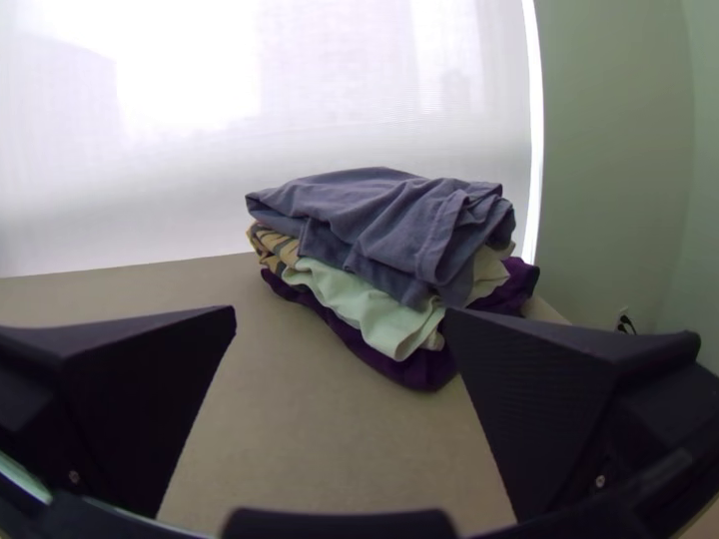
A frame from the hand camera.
<question>distance camera the spot at (427, 79)</question>
<answer>Around 566 millimeters</answer>
<question>Kindly provide the distance between the blue garment seen at (380, 226) and the spot at (93, 285).</question>
<answer>Around 484 millimeters</answer>
<question>Pick the farther one: the spot at (237, 444) or the blue garment seen at (380, 226).</question>
<answer>The blue garment seen at (380, 226)</answer>
<question>Report the depth value at the spot at (94, 141).</question>
<answer>Around 472 millimeters</answer>
<question>checking depth order, the spot at (411, 220) or the spot at (261, 239) nearer the camera?</question>
<answer>The spot at (411, 220)</answer>
